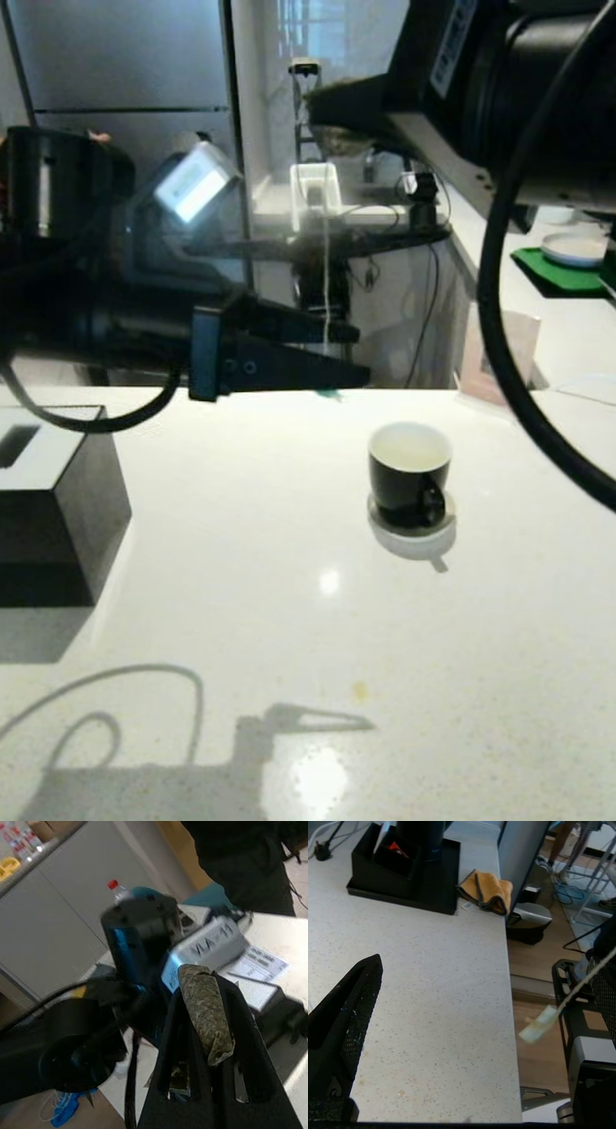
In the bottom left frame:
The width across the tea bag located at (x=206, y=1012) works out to 1.0 cm.
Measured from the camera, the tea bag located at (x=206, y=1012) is 10.5 cm away.
